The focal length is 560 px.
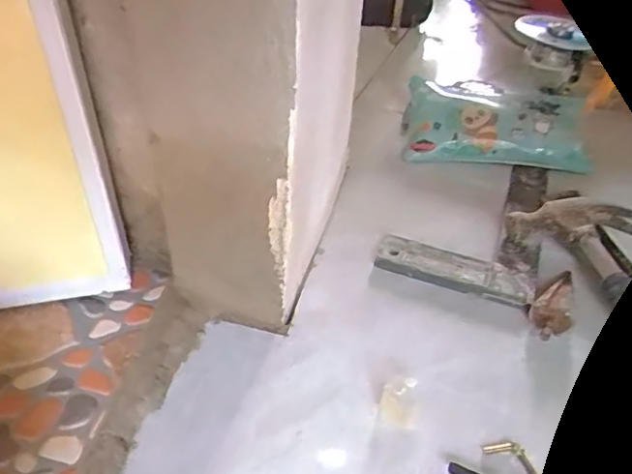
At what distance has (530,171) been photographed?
1.919 ft

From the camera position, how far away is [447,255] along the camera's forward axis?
1.542ft

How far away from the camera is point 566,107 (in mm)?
602

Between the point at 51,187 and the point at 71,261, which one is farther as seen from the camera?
the point at 71,261

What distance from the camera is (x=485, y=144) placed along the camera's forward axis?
0.583 metres

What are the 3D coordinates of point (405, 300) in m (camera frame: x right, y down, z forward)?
(0.072, 0.051, 0.449)

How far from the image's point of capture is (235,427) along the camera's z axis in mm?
355

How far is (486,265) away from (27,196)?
344 mm

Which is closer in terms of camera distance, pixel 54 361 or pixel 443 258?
pixel 54 361

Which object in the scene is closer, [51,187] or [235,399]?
[51,187]

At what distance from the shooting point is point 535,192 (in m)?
0.561

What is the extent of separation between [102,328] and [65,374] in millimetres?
40

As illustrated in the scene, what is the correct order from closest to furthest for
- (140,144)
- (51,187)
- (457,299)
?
(51,187), (140,144), (457,299)

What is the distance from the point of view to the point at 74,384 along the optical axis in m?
0.350

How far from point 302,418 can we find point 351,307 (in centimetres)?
10.6

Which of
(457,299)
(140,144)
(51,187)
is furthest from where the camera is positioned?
(457,299)

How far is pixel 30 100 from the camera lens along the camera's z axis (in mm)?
286

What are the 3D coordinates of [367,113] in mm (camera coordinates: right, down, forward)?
(64, -154, 694)

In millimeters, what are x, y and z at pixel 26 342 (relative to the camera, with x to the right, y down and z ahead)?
(-193, 71, 373)

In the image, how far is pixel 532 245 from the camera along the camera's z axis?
1.606ft

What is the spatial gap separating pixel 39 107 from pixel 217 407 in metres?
0.209

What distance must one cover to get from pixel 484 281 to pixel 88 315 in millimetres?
303

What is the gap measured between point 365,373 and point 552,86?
18.80 inches
